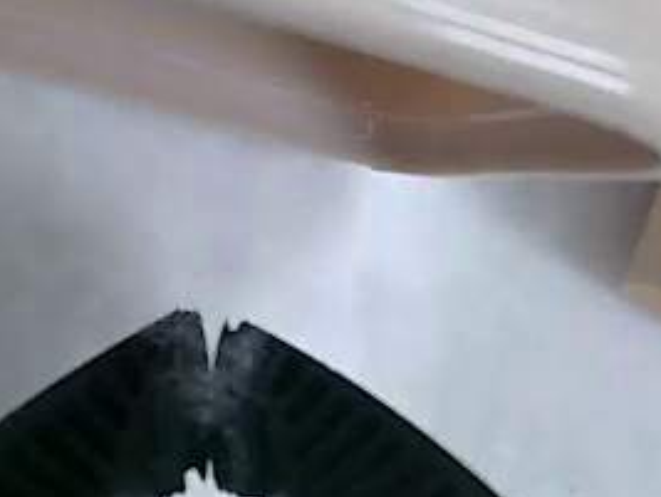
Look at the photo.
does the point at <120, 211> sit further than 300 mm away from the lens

No.

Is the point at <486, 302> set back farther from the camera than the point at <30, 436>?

Yes.

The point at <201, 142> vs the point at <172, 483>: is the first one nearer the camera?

No.

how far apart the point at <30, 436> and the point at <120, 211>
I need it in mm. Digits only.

65

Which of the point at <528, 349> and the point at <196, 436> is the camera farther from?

point at <528, 349>

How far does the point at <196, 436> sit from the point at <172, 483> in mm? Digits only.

6

